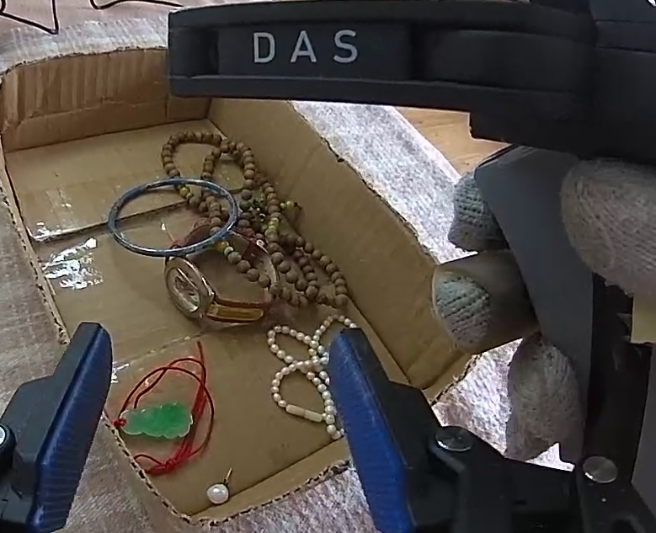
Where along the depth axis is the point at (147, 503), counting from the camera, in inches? About 6.7 in.
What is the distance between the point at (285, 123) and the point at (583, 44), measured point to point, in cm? That's roughly 25.7 cm.
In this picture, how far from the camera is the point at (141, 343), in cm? Roughly 24.0 cm.
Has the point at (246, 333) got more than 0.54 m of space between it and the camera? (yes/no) No.
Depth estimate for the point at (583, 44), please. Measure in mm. Roughly 74 mm from the viewpoint.
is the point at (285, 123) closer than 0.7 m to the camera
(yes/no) Yes.
